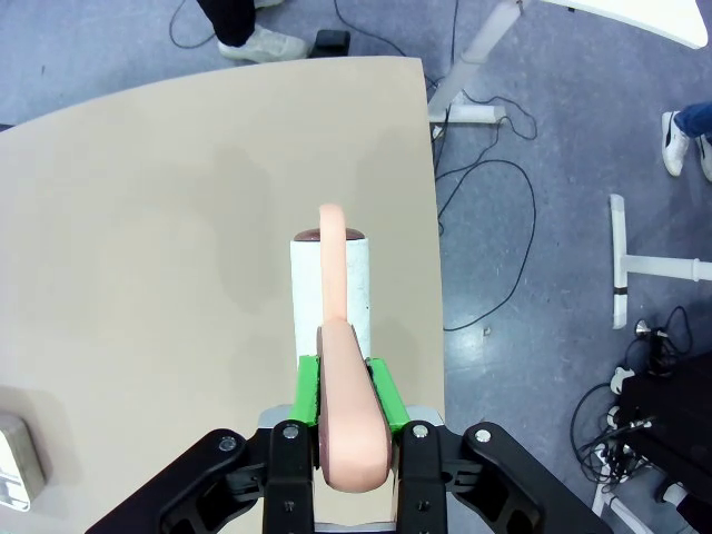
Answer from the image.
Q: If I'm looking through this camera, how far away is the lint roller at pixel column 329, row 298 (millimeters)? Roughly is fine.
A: It's roughly 179 millimeters from the lens.
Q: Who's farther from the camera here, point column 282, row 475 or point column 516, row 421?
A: The more distant is point column 516, row 421.
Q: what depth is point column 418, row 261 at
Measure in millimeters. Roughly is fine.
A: About 377 millimeters from the camera.
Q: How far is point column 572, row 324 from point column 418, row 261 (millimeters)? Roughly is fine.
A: About 1238 millimeters.
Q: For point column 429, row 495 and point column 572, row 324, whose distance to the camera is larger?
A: Point column 572, row 324 is more distant.
